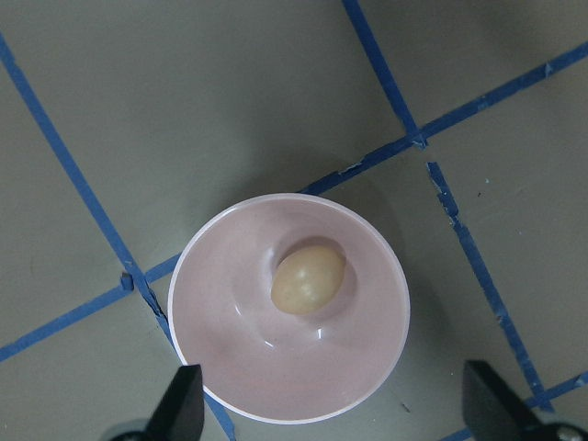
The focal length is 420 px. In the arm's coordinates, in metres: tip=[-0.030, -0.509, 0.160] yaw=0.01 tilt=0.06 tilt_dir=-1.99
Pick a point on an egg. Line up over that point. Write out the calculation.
Egg: pixel (309, 276)
Going straight down, the gripper lands at: (319, 276)
Error right in the picture: about -0.007 m
Error up in the picture: about 0.000 m
Picture right, in the arm's axes = (cos(yaw), sin(yaw)) = (cos(0.01), sin(0.01)) = (1.000, 0.010)
Picture up, in the arm's axes = (-sin(yaw), cos(yaw)) = (-0.010, 1.000)
Move = error right * picture right + error up * picture up = -0.007 * (1.000, 0.010) + 0.000 * (-0.010, 1.000) = (-0.007, 0.000) m
Target = tip + move = (-0.030, -0.509) + (-0.007, 0.000) = (-0.037, -0.509) m
Length of the move = sqrt((-0.007)^2 + 0.000^2) = 0.007 m
Lined up already (within 0.02 m)? 0.007 < 0.02, so yes
